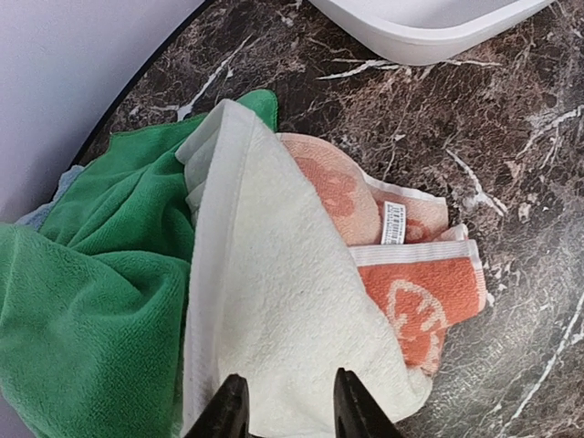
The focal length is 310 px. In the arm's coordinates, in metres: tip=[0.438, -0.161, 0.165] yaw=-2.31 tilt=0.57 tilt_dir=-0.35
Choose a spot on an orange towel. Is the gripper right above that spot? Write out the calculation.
Orange towel: at (426, 286)
Spot straight below the gripper: (320, 336)
Error right in the picture ≈ 0.062 m
Error up in the picture ≈ 0.020 m
Picture right, in the arm's axes = (cos(yaw), sin(yaw)) = (cos(-2.31), sin(-2.31)) = (-0.674, -0.739)
Picture up, in the arm's axes = (-sin(yaw), cos(yaw)) = (0.739, -0.674)
Move = error right × picture right + error up × picture up = 0.062 × (-0.674, -0.739) + 0.020 × (0.739, -0.674) = (-0.027, -0.059) m
Goal = tip + move = (0.438, -0.161) + (-0.027, -0.059) = (0.411, -0.220) m
Distance to move = √((-0.027)² + (-0.059)²) = 0.065 m
Lined up (within 0.02 m)? 0.065 ≥ 0.02, so no
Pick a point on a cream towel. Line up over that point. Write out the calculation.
Cream towel: at (283, 314)
Spot straight below the gripper: (320, 336)
Error right in the picture ≈ -0.019 m
Error up in the picture ≈ 0.012 m
Picture right, in the arm's axes = (cos(yaw), sin(yaw)) = (cos(-2.31), sin(-2.31)) = (-0.674, -0.739)
Picture up, in the arm's axes = (-sin(yaw), cos(yaw)) = (0.739, -0.674)
Move = error right × picture right + error up × picture up = -0.019 × (-0.674, -0.739) + 0.012 × (0.739, -0.674) = (0.022, 0.006) m
Goal = tip + move = (0.438, -0.161) + (0.022, 0.006) = (0.460, -0.155) m
Distance to move = √(0.022² + 0.006²) = 0.023 m
Lined up to begin with (within 0.02 m)? 0.023 ≥ 0.02, so no
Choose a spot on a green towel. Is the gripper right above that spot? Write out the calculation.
Green towel: at (94, 285)
Spot straight below the gripper: (320, 336)
Error right in the picture ≈ -0.091 m
Error up in the picture ≈ 0.030 m
Picture right, in the arm's axes = (cos(yaw), sin(yaw)) = (cos(-2.31), sin(-2.31)) = (-0.674, -0.739)
Picture up, in the arm's axes = (-sin(yaw), cos(yaw)) = (0.739, -0.674)
Move = error right × picture right + error up × picture up = -0.091 × (-0.674, -0.739) + 0.030 × (0.739, -0.674) = (0.084, 0.047) m
Goal = tip + move = (0.438, -0.161) + (0.084, 0.047) = (0.522, -0.114) m
Distance to move = √(0.084² + 0.047²) = 0.096 m
Lined up (within 0.02 m)? 0.096 ≥ 0.02, so no
